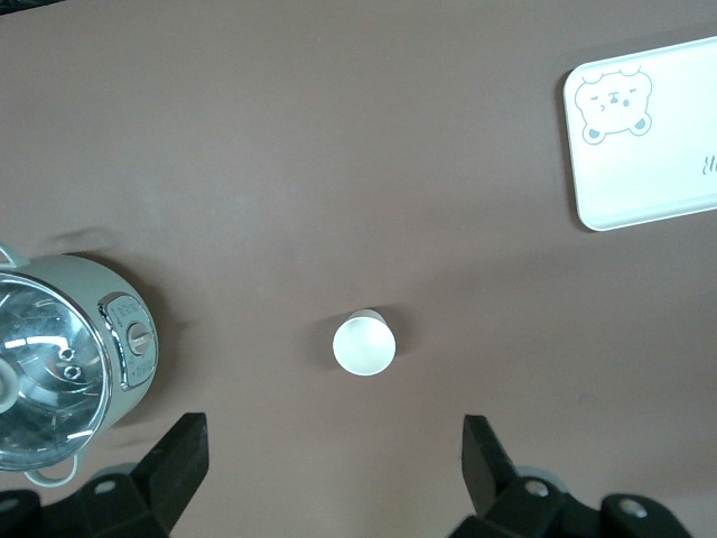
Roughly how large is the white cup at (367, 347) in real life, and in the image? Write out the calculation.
Actual size ≈ 7.8 cm
Opposite edges: (343, 323), (386, 366)
Size in the image = √((386 − 343)² + (366 − 323)²) = 61 px
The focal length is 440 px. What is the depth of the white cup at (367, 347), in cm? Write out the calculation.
Distance from the camera = focal length × actual size / size in the image = 440 × 7.8 / 61 = 56.3 cm
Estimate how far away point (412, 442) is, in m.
0.650
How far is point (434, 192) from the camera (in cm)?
59.5
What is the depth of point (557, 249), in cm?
60.7
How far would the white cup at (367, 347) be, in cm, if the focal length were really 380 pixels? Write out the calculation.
Distance from the camera = focal length × actual size / size in the image = 380 × 7.8 / 61 = 48.6 cm
